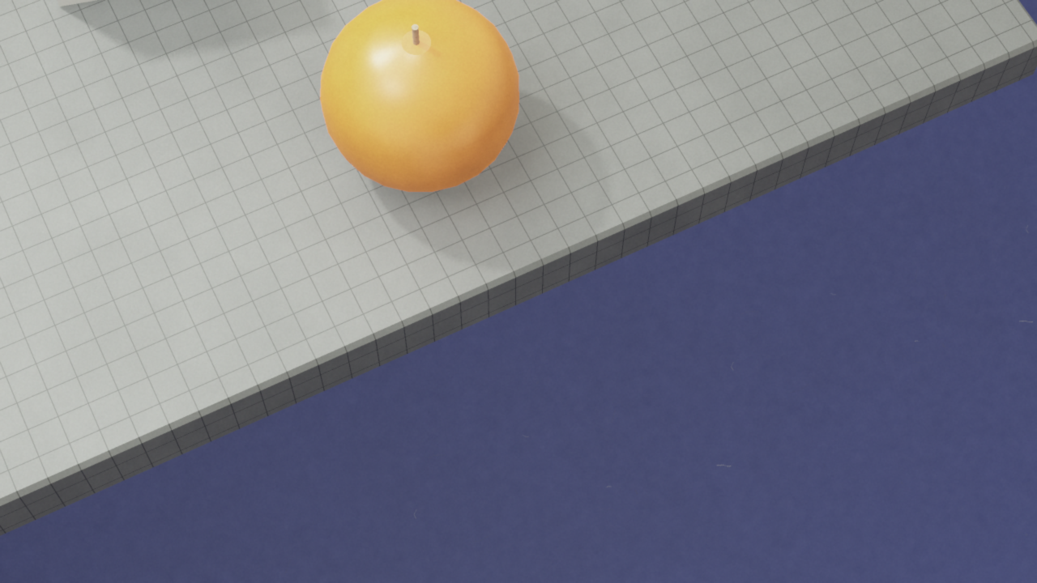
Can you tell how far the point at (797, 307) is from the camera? Maybe 5ft.
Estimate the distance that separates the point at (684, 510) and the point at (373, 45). Around 3ft, point to point.
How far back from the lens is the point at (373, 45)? I'd say 2ft.
